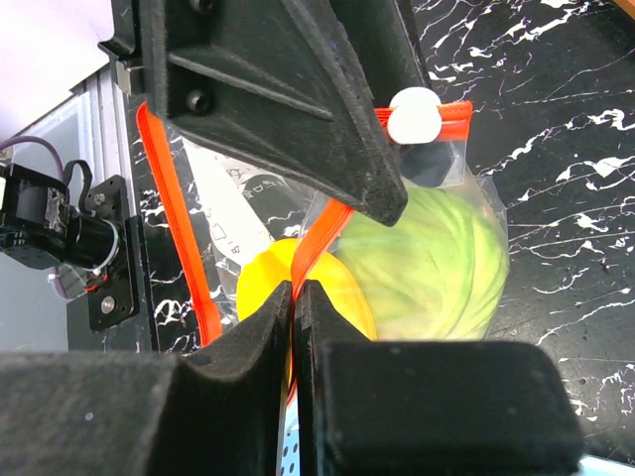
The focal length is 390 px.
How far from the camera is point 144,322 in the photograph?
43.4cm

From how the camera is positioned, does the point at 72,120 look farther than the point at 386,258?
Yes

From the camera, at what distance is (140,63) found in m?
0.121

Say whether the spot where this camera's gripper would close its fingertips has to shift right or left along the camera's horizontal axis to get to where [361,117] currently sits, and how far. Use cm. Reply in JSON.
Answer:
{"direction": "right", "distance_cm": 2.0}

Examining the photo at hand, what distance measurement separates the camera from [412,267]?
18.7 centimetres

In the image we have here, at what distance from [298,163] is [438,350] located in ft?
0.318

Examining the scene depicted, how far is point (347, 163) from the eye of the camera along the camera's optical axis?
0.376 feet

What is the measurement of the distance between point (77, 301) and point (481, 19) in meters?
0.558

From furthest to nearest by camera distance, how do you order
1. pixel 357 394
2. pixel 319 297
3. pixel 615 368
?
pixel 615 368 > pixel 319 297 > pixel 357 394

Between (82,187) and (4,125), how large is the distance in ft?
0.849

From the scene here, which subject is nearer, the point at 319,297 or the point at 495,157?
the point at 319,297

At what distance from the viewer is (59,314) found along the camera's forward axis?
0.494m

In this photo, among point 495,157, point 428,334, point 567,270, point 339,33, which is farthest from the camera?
point 495,157

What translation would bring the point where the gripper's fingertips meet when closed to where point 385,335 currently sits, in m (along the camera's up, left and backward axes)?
(-0.027, -0.040, -0.034)

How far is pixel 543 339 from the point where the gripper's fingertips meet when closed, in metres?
0.226

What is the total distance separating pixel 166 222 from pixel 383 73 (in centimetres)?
39.6

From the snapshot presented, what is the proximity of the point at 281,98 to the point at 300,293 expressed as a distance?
59 mm

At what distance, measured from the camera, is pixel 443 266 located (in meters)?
0.188

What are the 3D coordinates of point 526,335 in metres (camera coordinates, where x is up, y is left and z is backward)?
(-0.070, -0.155, -0.289)

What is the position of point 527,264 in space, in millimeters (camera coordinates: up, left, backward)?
(-18, -163, -302)

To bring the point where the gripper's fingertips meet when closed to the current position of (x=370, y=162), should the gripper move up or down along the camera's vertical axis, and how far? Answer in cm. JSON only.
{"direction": "up", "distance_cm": 3.9}

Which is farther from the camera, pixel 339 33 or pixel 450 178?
pixel 450 178

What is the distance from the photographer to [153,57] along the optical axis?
0.110 m

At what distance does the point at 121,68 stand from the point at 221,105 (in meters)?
0.032

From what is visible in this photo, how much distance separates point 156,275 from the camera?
0.448m

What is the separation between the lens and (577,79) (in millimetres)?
327

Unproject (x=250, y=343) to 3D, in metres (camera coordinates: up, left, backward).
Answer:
(-0.022, 0.014, -0.083)
